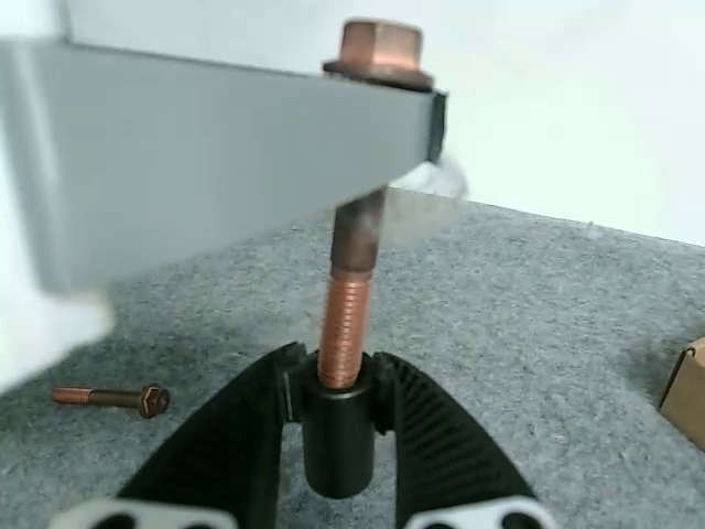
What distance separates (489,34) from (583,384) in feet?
0.96

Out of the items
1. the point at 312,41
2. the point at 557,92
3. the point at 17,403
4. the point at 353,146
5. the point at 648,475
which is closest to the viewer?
the point at 353,146

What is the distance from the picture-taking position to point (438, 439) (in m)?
0.09

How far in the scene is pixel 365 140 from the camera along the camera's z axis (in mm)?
70

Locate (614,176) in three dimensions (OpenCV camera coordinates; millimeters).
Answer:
(214, -76, 429)

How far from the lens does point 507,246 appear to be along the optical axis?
1.413 feet

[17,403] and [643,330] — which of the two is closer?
[17,403]

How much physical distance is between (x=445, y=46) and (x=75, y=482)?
16.53 inches

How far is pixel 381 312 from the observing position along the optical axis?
0.37m

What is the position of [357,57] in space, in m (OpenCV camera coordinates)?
(-0.001, -0.033, 0.080)

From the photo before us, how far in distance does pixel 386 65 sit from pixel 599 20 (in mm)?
380

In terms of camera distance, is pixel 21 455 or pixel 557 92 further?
pixel 557 92

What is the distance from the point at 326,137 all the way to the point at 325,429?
74mm

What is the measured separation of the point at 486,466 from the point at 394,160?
0.180 feet

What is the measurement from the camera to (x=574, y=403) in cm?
29.0

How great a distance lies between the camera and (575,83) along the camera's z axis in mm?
407

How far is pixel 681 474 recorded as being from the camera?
0.25 meters

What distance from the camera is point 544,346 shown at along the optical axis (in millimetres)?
332

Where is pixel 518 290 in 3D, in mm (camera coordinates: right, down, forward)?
(118, 19, 384)

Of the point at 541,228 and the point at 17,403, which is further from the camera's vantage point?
the point at 541,228

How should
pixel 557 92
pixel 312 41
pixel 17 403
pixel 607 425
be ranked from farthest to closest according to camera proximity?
pixel 312 41, pixel 557 92, pixel 17 403, pixel 607 425

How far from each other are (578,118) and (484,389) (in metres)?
0.25

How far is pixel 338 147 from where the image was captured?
0.07m
